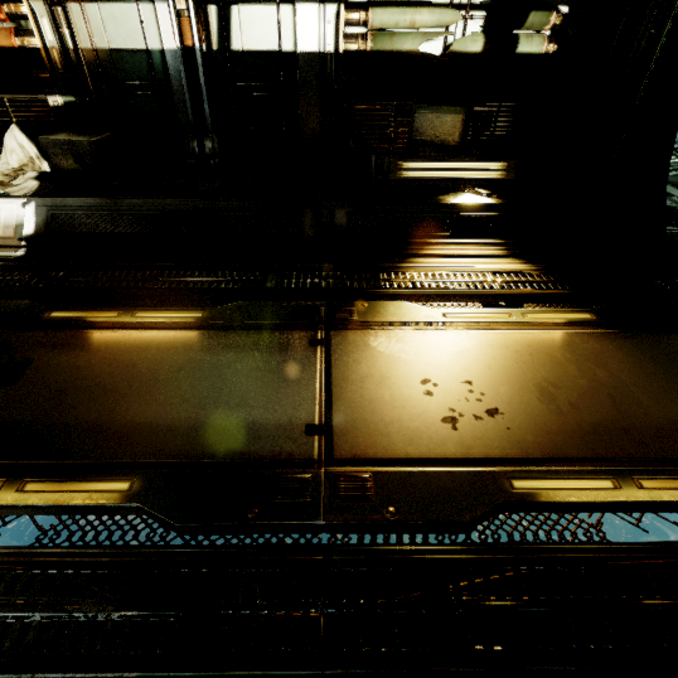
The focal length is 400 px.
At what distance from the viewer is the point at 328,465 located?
252 cm

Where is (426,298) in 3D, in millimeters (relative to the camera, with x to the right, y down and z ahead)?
(877, -414, 4087)

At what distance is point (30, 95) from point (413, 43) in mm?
5447

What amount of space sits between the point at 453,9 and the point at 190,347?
5.45m

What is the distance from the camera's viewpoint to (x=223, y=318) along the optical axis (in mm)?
3633

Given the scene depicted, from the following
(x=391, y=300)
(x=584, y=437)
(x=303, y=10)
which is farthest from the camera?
(x=303, y=10)

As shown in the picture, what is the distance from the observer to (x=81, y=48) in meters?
5.34

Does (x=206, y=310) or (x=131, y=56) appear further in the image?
(x=131, y=56)

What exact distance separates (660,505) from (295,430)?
2.20m

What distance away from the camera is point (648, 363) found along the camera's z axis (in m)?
3.36

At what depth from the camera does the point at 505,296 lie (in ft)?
13.5

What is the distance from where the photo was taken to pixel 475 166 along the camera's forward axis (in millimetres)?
5347

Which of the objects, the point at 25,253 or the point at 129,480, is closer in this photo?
the point at 129,480

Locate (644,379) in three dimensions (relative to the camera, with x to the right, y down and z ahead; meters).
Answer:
(2.38, 0.32, 3.21)

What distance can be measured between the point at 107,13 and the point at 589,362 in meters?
6.96

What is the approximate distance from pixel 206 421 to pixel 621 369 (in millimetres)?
3245

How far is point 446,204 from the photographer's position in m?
4.96

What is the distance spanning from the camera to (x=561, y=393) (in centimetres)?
306

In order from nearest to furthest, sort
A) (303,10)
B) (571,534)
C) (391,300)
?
(571,534) → (391,300) → (303,10)

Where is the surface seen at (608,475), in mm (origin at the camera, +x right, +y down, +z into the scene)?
(1614, 823, 2475)

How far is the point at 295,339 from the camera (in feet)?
11.4

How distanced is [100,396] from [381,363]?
83.7 inches

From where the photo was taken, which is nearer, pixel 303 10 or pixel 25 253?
pixel 25 253
